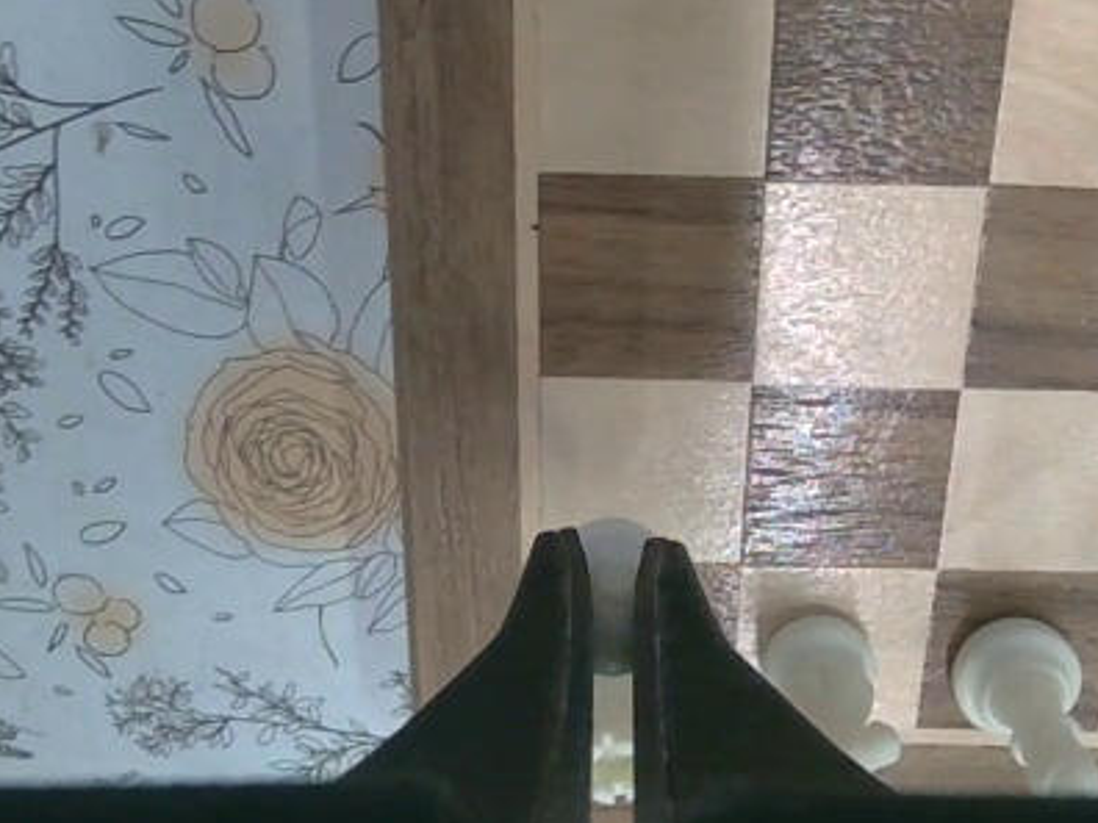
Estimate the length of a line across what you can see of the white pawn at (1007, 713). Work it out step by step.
Actual span ≈ 1.5 cm
Edge pixels: (972, 720), (1073, 702)
Apparent span = √((1073 - 972)² + (720 - 702)²) = 103 px
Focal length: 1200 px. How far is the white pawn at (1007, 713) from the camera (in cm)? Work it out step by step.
Distance from the camera = focal length · actual span / apparent span = 1200 · 1.5 / 103 = 17.5 cm
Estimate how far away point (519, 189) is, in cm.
16.3
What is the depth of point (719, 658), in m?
0.101
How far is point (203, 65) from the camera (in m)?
0.182
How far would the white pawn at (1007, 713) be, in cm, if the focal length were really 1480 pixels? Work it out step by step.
Distance from the camera = focal length · actual span / apparent span = 1480 · 1.5 / 103 = 21.6 cm
